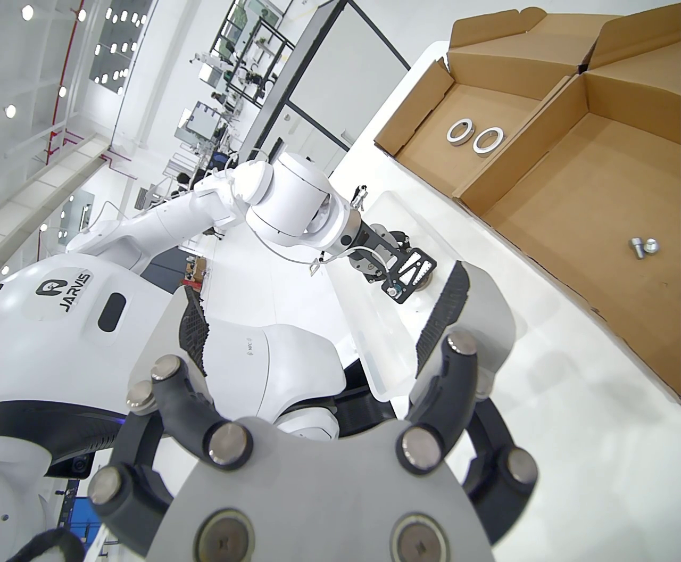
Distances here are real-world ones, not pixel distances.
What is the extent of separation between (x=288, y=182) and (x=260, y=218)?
2.25 inches

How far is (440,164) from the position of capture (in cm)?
49.9

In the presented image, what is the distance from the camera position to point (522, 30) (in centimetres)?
49.8

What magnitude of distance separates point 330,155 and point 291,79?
0.31 m

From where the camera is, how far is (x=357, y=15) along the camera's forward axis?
31.20 inches

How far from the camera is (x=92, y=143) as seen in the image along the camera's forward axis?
533.7 centimetres

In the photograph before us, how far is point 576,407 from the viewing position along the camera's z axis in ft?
0.78

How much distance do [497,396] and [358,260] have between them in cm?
25.3

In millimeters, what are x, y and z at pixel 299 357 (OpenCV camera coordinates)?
(-52, 177, 523)

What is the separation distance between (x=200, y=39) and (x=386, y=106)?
611.3 centimetres

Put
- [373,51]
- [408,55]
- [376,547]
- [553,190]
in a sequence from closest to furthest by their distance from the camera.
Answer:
[376,547], [553,190], [373,51], [408,55]

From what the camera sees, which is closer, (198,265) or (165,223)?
(165,223)

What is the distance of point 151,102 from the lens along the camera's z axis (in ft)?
16.88

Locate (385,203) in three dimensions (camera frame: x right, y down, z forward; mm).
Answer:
(140, -159, 587)

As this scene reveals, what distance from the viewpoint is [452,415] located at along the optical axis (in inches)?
2.43

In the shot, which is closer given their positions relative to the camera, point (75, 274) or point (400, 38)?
point (75, 274)

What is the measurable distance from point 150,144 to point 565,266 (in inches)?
290.68

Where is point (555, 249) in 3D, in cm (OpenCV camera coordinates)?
(29.2, -2.8, 29.9)

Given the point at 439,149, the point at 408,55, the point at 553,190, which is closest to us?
the point at 553,190

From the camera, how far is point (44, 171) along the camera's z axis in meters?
4.65

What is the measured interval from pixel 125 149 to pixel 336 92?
22.255 feet

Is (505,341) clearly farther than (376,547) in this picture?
Yes

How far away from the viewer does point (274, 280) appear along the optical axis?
106.03 inches
